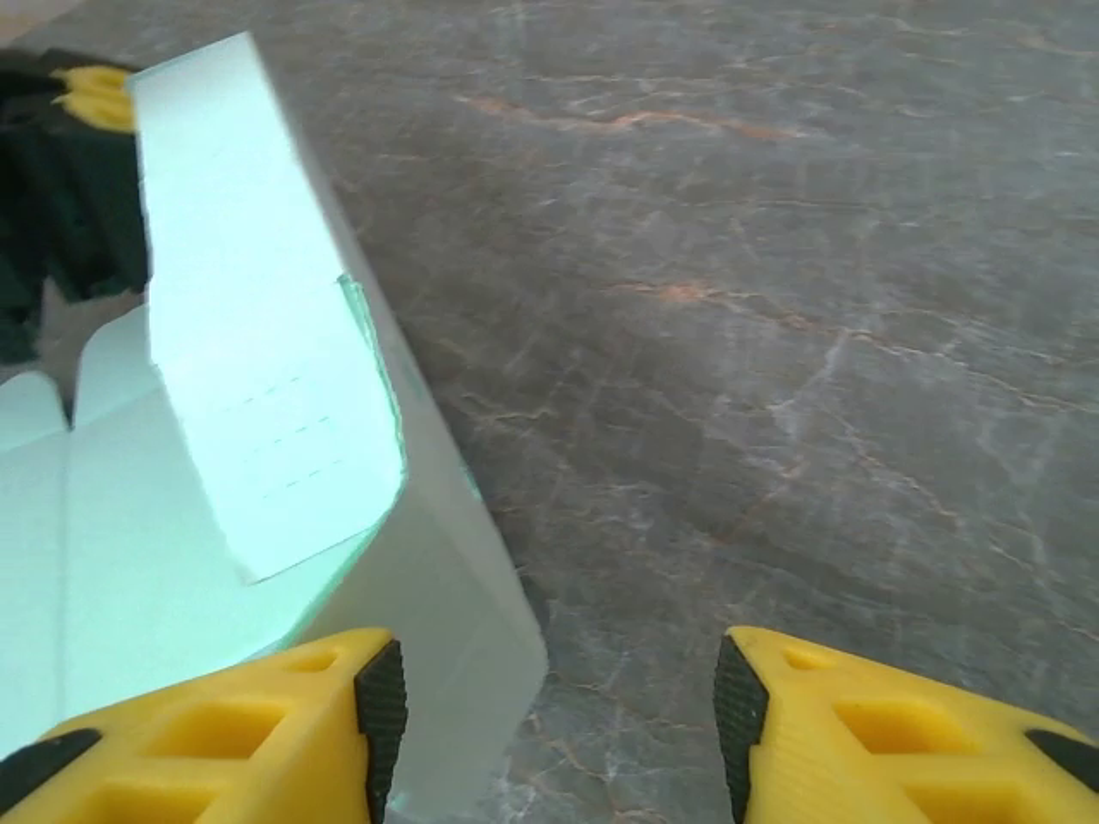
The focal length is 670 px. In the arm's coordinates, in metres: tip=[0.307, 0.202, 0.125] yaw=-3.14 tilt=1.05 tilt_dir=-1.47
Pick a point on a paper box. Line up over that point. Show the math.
Paper box: pixel (253, 490)
Where the gripper would land: (625, 751)
Error right in the picture ≈ -0.053 m
Error up in the picture ≈ 0.029 m
Picture right, in the arm's axes = (cos(yaw), sin(yaw)) = (cos(-3.14), sin(-3.14)) = (-1.000, -0.002)
Picture up, in the arm's axes = (-sin(yaw), cos(yaw)) = (0.002, -1.000)
Move = error right × picture right + error up × picture up = -0.053 × (-1.000, -0.002) + 0.029 × (0.002, -1.000) = (0.053, -0.029) m
Goal = tip + move = (0.307, 0.202) + (0.053, -0.029) = (0.360, 0.173) m
Length of the move = √(0.053² + (-0.029)²) = 0.060 m
Lined up already (within 0.02 m)? 0.060 ≥ 0.02, so no
